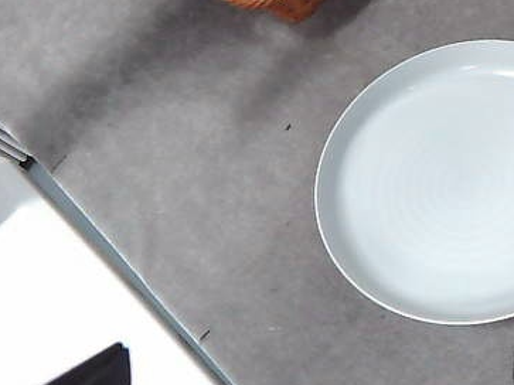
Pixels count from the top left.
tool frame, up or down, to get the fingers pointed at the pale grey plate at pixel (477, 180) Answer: Down.
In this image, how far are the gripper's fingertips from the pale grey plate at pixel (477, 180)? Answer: 28.5 cm.
